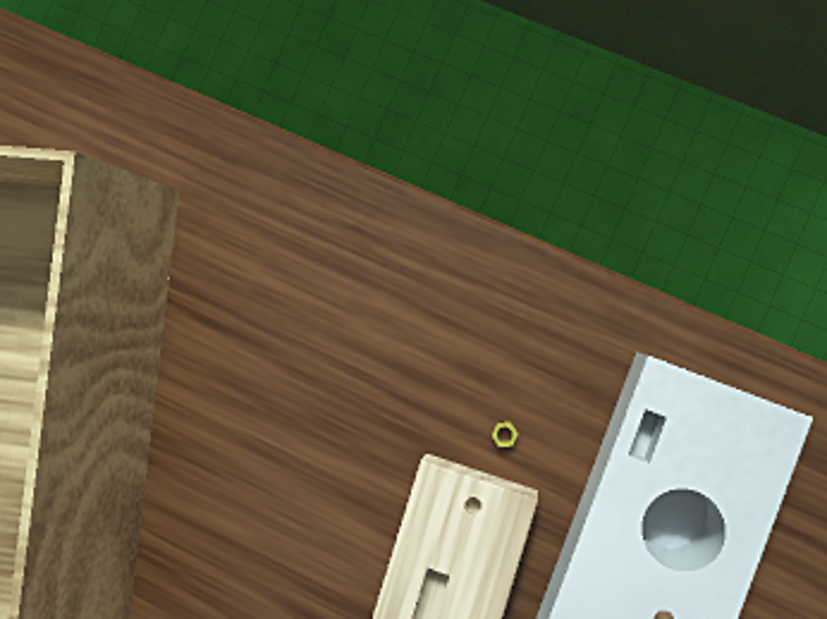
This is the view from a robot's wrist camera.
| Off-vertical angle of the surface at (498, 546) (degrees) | 90 |
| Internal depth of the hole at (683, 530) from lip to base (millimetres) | 30 |
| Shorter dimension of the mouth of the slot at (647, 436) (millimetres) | 9 |
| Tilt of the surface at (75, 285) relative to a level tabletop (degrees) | 90 |
